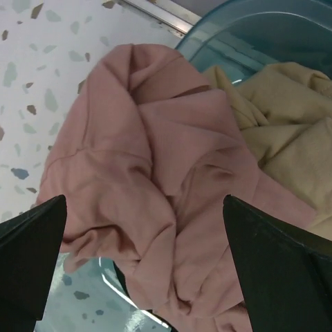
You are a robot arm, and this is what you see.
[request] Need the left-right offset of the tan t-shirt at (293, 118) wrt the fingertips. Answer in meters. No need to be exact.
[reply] right by 0.12 m
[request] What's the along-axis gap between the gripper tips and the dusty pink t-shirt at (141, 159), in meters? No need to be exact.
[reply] roughly 0.03 m
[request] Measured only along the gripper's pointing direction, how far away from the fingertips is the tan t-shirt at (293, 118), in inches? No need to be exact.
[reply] roughly 3 in
